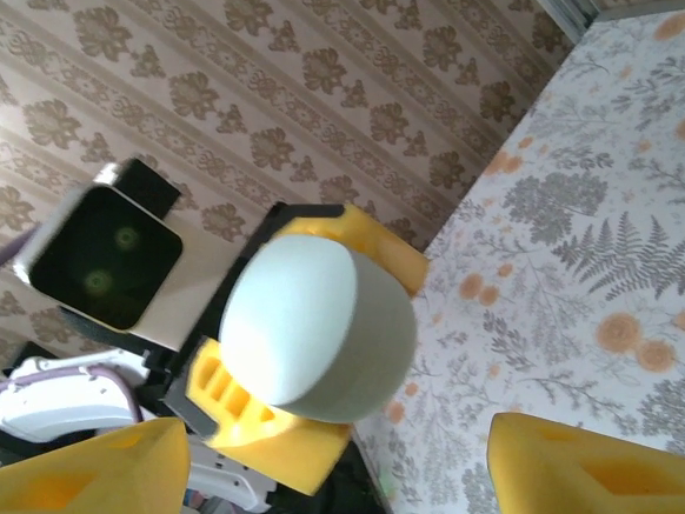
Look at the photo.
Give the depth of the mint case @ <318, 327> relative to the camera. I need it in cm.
10.0 cm

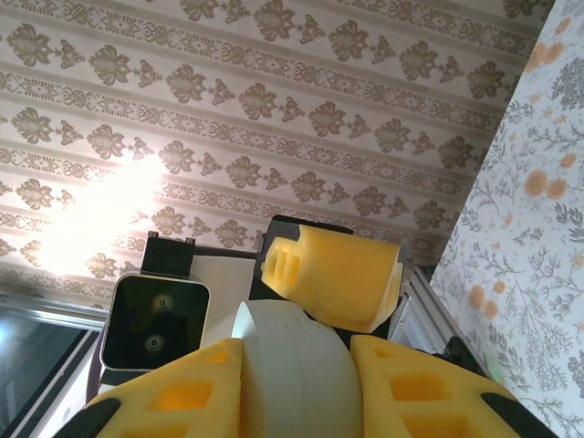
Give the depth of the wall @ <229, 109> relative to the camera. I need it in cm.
67.7 cm

